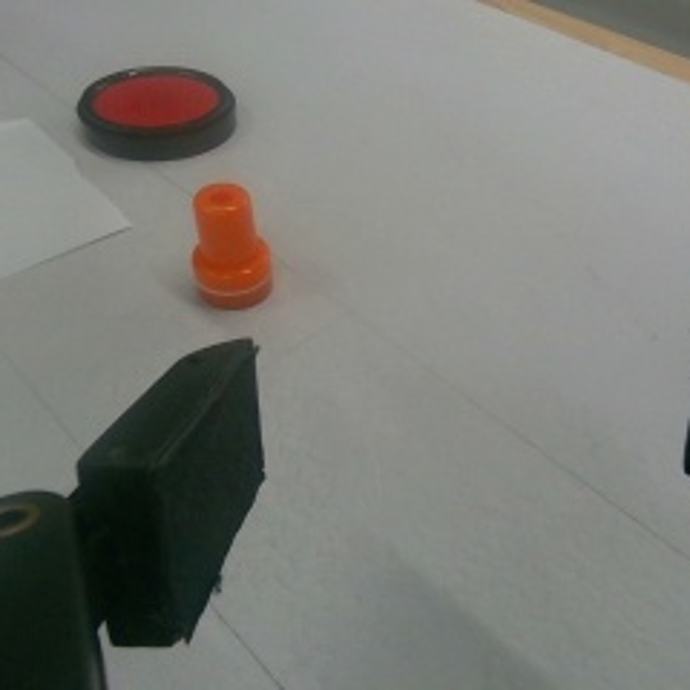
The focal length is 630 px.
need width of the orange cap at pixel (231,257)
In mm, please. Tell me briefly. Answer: The orange cap at pixel (231,257) measures 23 millimeters across.
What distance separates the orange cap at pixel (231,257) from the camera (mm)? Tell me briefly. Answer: The orange cap at pixel (231,257) appears at a camera distance of 201 millimeters.
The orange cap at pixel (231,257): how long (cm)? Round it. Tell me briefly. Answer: The maximum extent of the orange cap at pixel (231,257) is roughly 4 centimeters.
